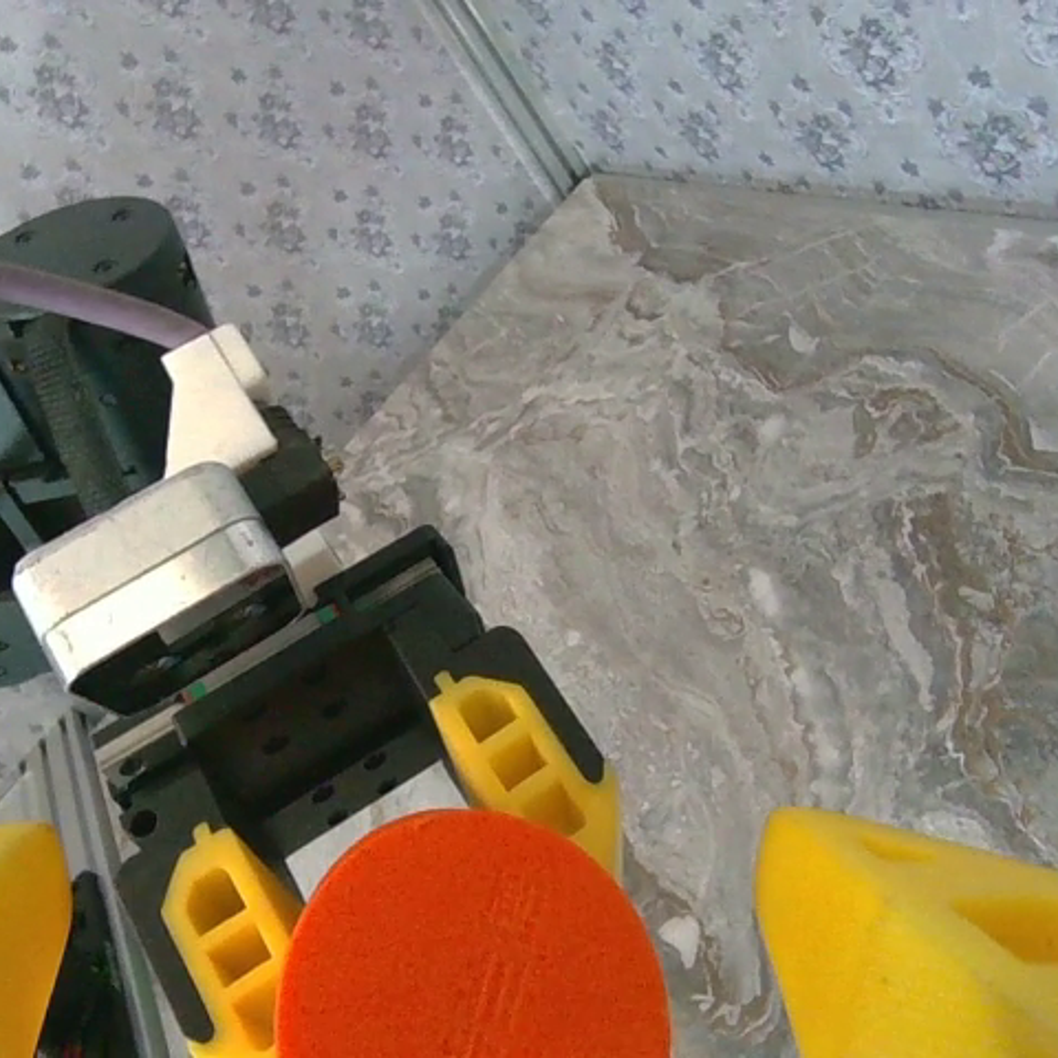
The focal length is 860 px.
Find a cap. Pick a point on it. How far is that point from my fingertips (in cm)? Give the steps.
Where the fingertips would meet: at (411, 856), depth ≈ 9.3 cm
Cap: at (477, 937), depth ≈ 10.8 cm
Forward = object depth − fingertip depth = 10.8 − 9.3 = 1.5 cm
Right of the fingertips ≈ 0.8 cm
Down from the fingertips ≈ 1.6 cm
Total distance = √(forward² + right² + down²) = √(1.5² + 0.8² + 1.6²) = 2.3 cm
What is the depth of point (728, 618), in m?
0.462
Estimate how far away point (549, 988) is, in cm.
10.6
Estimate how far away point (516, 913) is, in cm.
10.9
